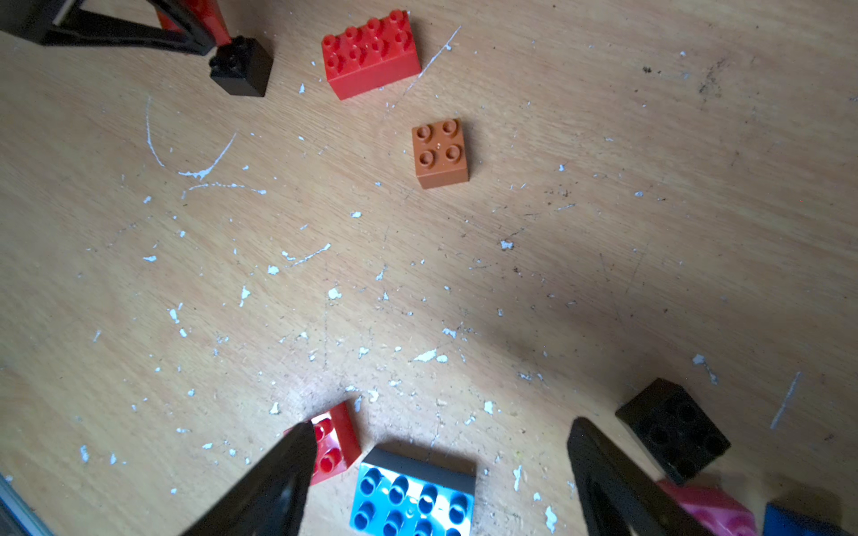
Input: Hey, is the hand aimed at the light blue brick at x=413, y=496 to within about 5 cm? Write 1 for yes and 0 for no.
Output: 0
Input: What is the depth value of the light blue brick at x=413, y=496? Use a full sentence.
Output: From the look of it, the light blue brick at x=413, y=496 is 15.8 cm from the camera.
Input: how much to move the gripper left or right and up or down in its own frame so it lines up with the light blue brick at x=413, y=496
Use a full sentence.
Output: To line the gripper up with the light blue brick at x=413, y=496 in its own frame, it should move 1.2 cm left and 8.4 cm down.
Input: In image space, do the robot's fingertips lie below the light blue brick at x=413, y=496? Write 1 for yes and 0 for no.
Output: 0.
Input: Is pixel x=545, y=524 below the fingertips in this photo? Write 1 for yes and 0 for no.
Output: 1.
